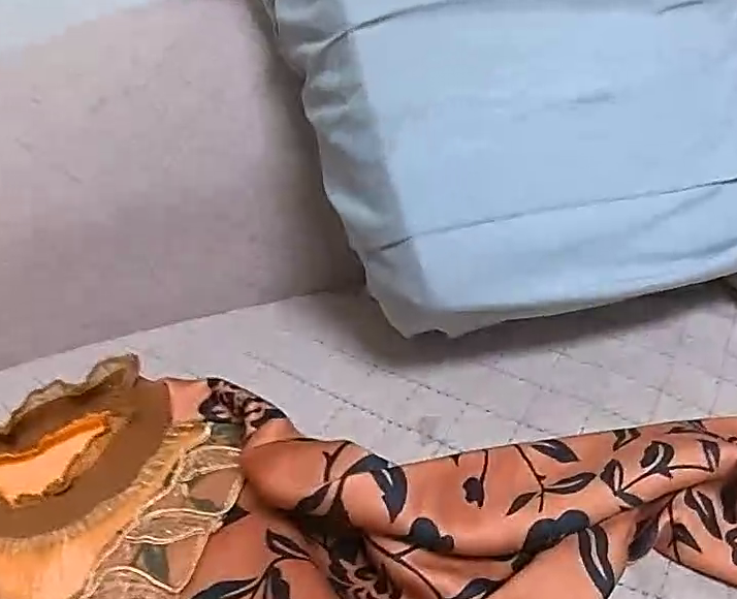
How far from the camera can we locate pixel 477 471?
266mm

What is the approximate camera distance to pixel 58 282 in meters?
0.453

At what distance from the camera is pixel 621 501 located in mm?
243

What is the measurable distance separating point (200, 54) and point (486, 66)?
8.66 inches

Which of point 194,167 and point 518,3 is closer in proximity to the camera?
point 518,3

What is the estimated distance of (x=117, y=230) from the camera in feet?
1.476

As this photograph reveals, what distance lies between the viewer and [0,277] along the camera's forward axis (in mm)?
449

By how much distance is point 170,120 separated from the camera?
16.98 inches

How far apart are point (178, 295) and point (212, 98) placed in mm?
144

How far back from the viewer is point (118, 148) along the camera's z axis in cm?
43.4

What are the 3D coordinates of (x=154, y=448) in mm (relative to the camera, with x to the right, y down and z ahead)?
(-118, 74, 326)

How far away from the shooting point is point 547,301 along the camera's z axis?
33.5 centimetres

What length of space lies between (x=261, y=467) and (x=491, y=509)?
0.107m

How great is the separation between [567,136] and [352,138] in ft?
0.358

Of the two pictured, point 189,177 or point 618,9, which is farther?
point 189,177

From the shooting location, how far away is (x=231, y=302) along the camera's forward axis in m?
0.466

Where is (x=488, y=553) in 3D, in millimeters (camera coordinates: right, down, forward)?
(48, 102, 241)

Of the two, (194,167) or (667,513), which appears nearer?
(667,513)

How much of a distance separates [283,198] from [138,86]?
140 mm

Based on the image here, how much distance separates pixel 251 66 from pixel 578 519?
35.8 cm

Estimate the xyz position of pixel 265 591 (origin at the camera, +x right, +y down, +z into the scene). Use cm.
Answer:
(-4.5, 11.5, 23.8)
